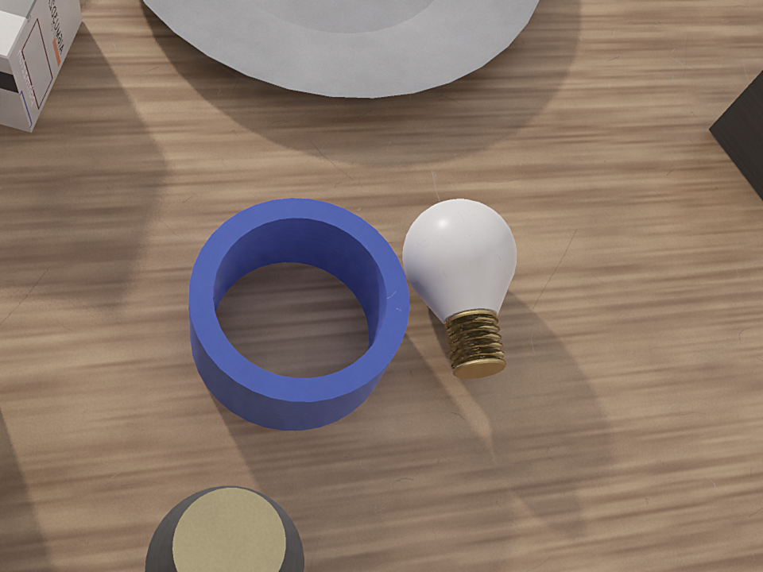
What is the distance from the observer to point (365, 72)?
1.597 ft

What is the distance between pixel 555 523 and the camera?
421 millimetres

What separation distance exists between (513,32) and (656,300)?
171 mm

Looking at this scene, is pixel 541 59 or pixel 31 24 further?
pixel 541 59

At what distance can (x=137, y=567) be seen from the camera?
1.250ft

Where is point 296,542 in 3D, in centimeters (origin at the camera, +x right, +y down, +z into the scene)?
(-2.7, 8.1, 28.4)

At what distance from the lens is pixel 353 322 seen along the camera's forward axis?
44.3cm

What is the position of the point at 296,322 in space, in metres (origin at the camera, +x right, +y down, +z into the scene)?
(-0.041, 0.018, 0.438)

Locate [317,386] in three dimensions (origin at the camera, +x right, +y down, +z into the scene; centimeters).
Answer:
(-2.7, 4.2, 37.7)

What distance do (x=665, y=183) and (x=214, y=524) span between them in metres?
0.362

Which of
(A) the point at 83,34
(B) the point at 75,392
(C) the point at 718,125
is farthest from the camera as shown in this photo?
(C) the point at 718,125

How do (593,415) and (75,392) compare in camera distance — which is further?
(593,415)

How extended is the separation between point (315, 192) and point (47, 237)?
0.439 ft

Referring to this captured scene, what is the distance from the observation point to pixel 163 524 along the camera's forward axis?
28.1cm

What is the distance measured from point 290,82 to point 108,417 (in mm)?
194

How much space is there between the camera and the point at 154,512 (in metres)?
0.391

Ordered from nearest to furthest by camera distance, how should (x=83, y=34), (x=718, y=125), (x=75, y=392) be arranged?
(x=75, y=392), (x=83, y=34), (x=718, y=125)

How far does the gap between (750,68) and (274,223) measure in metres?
0.335

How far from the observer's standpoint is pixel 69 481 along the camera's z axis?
1.280ft

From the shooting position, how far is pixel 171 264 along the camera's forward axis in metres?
0.438

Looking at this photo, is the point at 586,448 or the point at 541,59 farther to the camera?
the point at 541,59

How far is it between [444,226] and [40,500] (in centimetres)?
21.4

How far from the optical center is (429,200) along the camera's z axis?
0.479 metres
